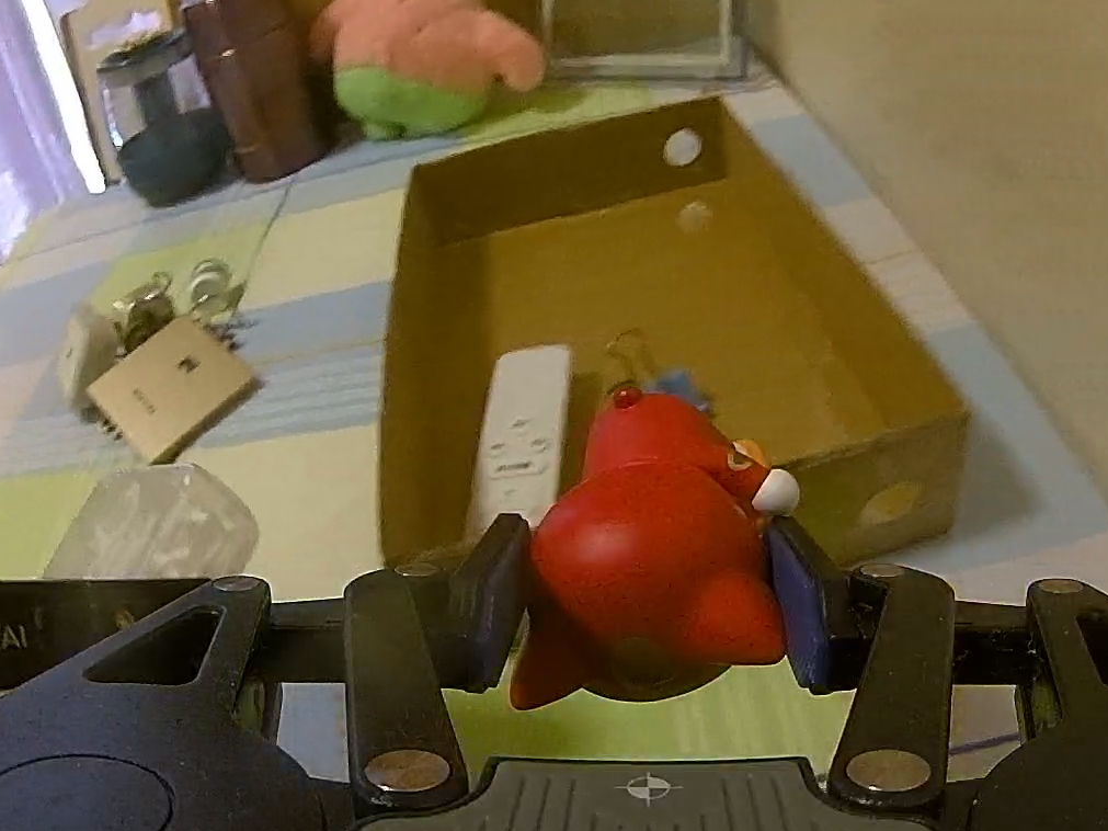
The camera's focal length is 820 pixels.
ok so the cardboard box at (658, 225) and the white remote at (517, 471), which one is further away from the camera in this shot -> The cardboard box.
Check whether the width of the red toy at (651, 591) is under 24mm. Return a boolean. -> False
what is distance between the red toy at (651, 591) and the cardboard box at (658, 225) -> 43.2cm
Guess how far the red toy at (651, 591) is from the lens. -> Maybe 11.5cm.
